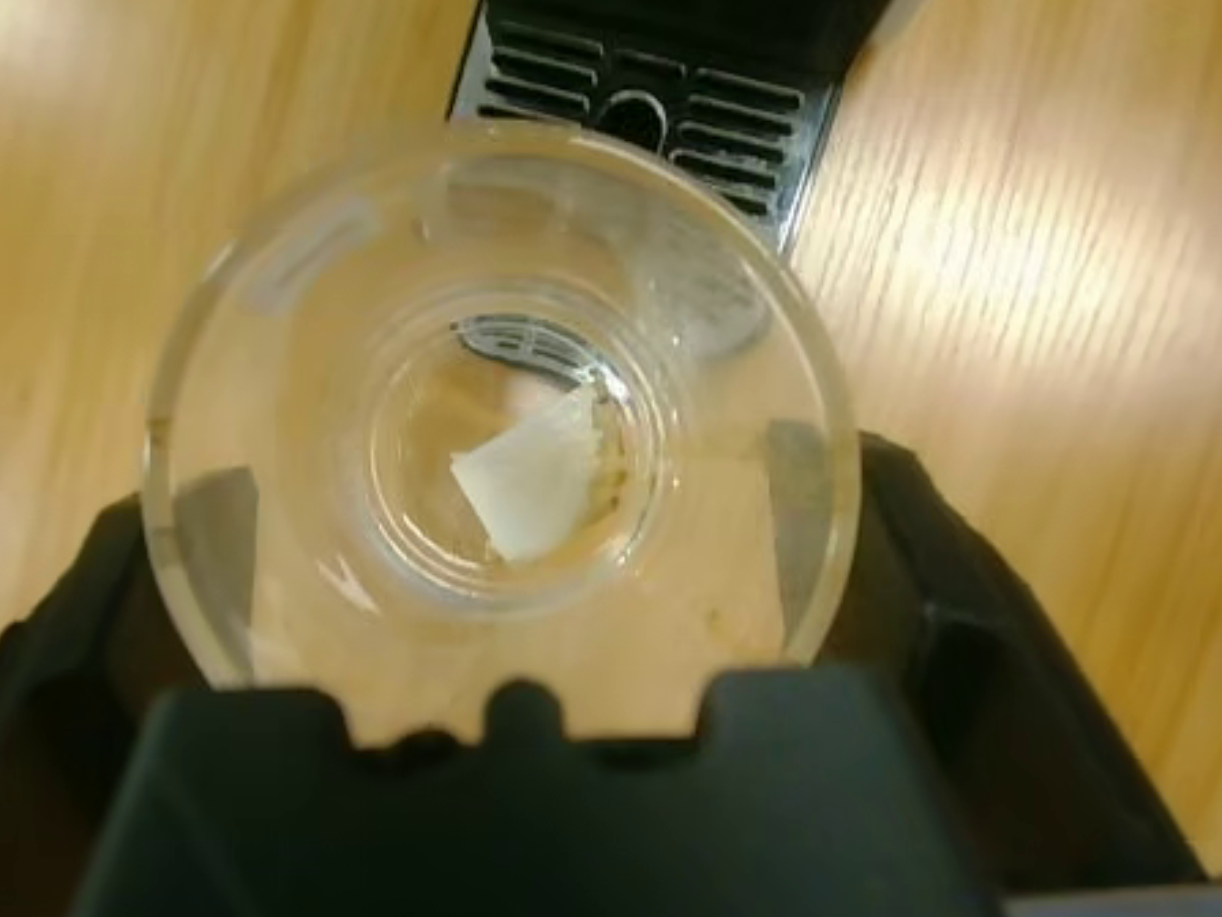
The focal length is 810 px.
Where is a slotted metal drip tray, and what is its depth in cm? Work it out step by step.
Location: (746, 135)
Endpoints: (465, 67), (807, 169)
Span in the image = √((807 − 465)² + (169 − 67)²) = 357 px
Actual span ≈ 8.1 cm
Depth = focal length × actual span / span in the image = 810 × 8.1 / 357 = 18.4 cm
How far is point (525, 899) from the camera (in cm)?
4.6
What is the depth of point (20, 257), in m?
0.229
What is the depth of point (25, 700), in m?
0.077
